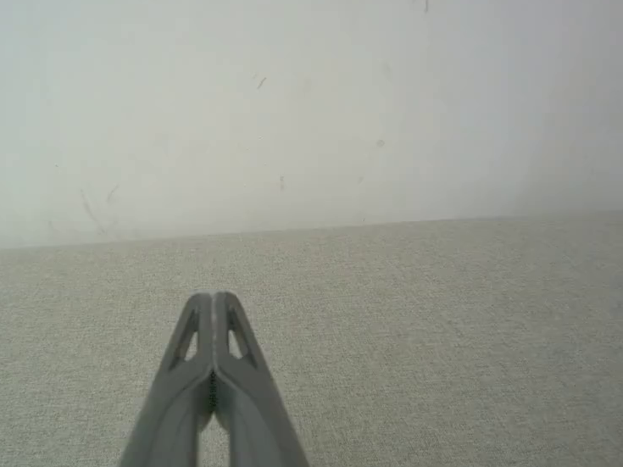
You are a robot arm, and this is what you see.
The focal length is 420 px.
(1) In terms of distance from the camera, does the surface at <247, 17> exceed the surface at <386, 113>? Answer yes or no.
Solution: No
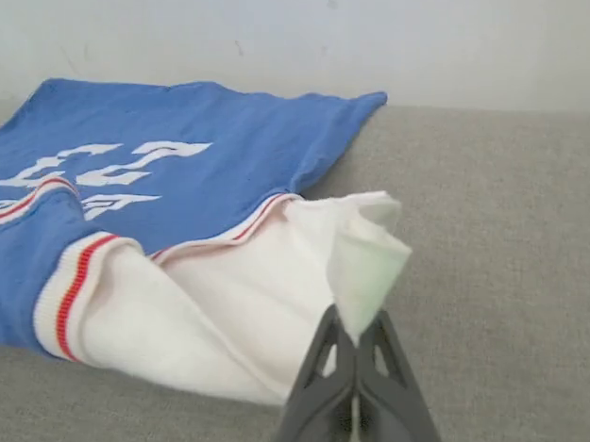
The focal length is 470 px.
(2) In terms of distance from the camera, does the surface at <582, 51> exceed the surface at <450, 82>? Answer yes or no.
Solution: No
